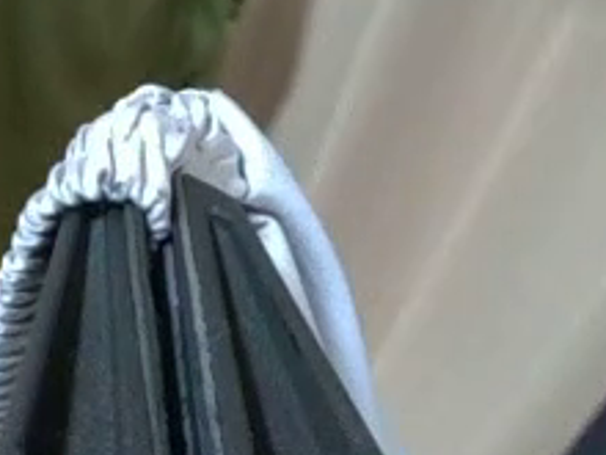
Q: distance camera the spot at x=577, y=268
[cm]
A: 70.9 cm
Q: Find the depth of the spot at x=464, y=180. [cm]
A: 70.8 cm
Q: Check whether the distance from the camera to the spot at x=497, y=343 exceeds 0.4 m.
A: yes
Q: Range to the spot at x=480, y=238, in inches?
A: 28.6 in
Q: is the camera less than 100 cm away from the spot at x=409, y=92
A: yes
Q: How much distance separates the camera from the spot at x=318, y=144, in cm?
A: 73.1 cm
